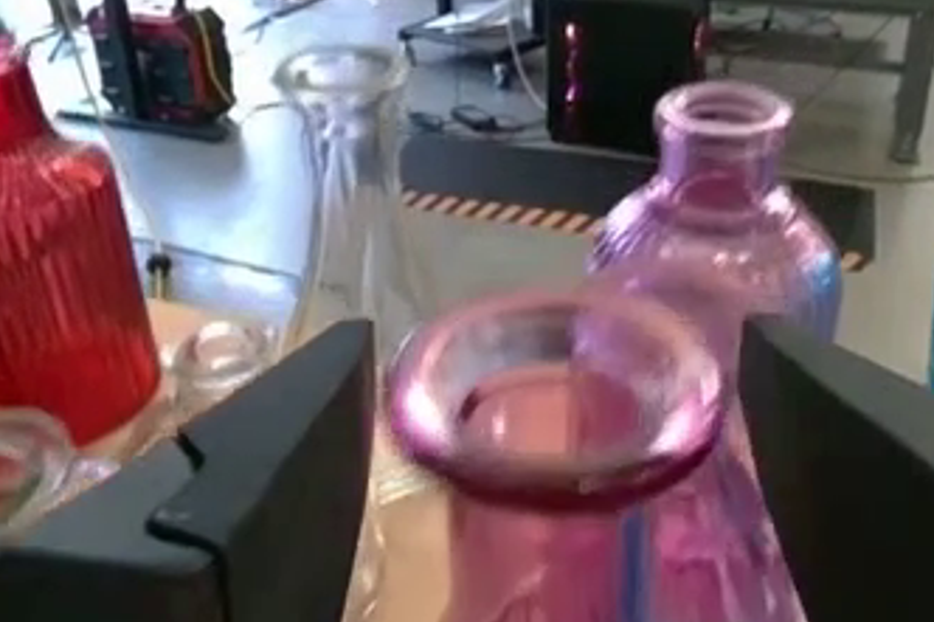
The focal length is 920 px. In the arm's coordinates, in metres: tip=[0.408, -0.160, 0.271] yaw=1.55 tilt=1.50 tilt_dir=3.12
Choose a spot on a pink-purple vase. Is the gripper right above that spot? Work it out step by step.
Pink-purple vase: at (561, 392)
Going straight down, the gripper lands at: (566, 353)
Offset right in the image ≈ -0.001 m
Offset up in the image ≈ -0.012 m
Image right, in the arm's axes = (cos(yaw), sin(yaw)) = (cos(1.55), sin(1.55)) = (0.021, 1.000)
Image up, in the arm's axes = (-sin(yaw), cos(yaw)) = (-1.000, 0.021)
Move = offset right * image right + offset up * image up = -0.001 * (0.021, 1.000) + (-0.012) * (-1.000, 0.021) = (0.012, -0.001) m
New position = tip + move = (0.408, -0.160) + (0.012, -0.001) = (0.420, -0.161) m
Length of the move = sqrt(0.012^2 + (-0.001)^2) = 0.012 m
Lined up (within 0.02 m)? 0.012 < 0.02, so yes
